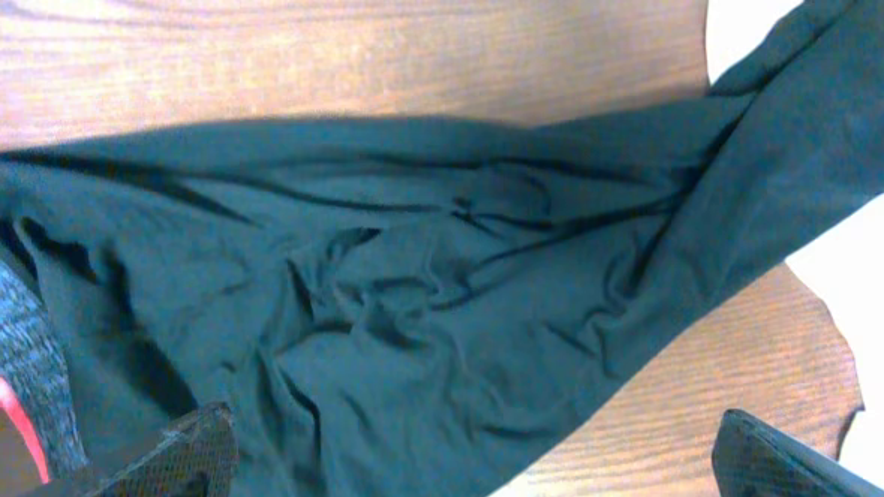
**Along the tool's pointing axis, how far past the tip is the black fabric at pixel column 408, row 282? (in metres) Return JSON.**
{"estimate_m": 0.218}

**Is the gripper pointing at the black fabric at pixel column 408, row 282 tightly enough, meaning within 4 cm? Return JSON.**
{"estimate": false}

